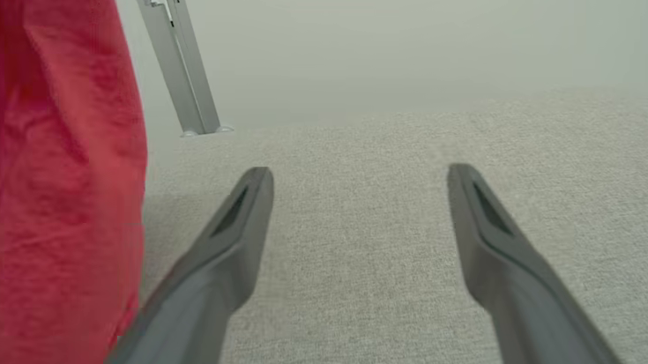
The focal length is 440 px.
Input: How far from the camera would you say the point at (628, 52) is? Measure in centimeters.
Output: About 73.2 cm.
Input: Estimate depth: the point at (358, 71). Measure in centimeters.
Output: About 75.5 cm.
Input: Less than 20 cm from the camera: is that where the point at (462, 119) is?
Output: No.
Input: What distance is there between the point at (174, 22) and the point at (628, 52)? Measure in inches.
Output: About 31.3 in.
